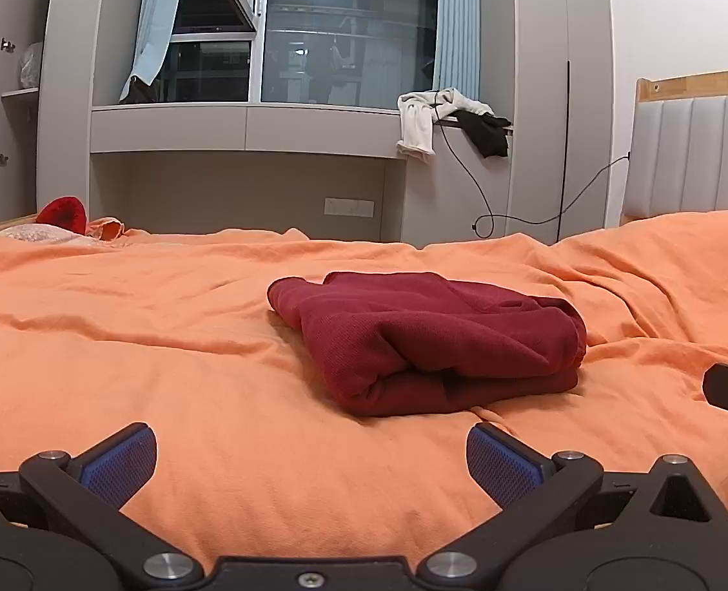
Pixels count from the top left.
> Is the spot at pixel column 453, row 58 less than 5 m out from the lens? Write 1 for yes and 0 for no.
1
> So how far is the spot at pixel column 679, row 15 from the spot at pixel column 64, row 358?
about 2.27 m
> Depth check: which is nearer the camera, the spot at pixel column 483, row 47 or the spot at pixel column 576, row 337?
the spot at pixel column 576, row 337
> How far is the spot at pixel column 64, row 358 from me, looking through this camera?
about 0.27 m
